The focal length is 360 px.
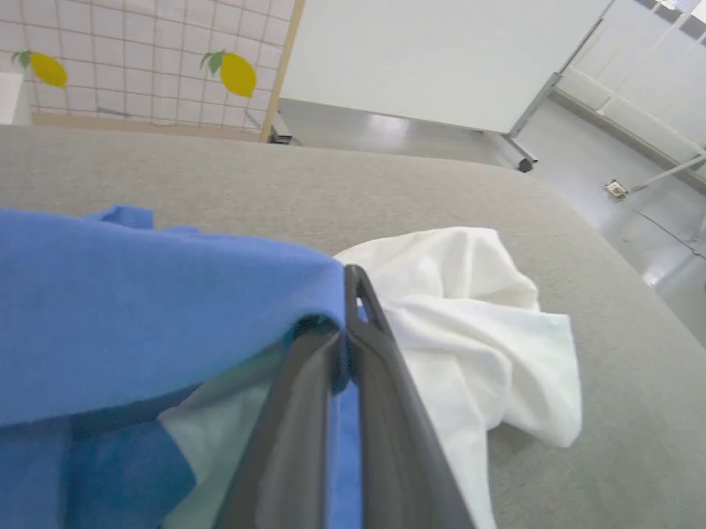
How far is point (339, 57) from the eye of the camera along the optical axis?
1010 millimetres

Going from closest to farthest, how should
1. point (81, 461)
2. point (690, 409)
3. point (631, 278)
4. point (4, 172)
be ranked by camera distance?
point (81, 461) → point (4, 172) → point (690, 409) → point (631, 278)

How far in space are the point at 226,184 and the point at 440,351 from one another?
0.198m

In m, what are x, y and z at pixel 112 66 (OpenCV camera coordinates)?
(-0.451, -0.373, 0.626)

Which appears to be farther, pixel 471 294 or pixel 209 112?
pixel 209 112

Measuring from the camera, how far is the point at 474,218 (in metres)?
0.399

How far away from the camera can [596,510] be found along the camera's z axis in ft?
0.747

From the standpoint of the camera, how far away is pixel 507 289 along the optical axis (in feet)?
0.843

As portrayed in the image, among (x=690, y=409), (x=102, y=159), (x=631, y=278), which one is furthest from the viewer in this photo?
(x=631, y=278)

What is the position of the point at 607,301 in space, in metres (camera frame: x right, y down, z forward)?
(0.270, 0.039, 0.400)

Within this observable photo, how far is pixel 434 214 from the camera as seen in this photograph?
1.218 feet

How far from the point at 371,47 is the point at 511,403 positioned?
1.072 metres

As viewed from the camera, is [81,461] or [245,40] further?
[245,40]

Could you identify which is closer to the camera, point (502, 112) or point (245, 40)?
point (245, 40)

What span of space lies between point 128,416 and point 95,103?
78.0cm

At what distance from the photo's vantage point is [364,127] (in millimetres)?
1291

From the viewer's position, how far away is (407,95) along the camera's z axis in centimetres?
122.0

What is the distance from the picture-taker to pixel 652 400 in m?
0.321

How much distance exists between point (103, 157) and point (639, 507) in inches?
17.30

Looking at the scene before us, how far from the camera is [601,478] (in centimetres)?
24.4

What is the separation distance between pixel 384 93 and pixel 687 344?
1038 millimetres

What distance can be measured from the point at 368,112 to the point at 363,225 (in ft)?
3.352

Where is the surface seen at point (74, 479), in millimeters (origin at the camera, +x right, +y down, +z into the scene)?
(-109, 85, 133)
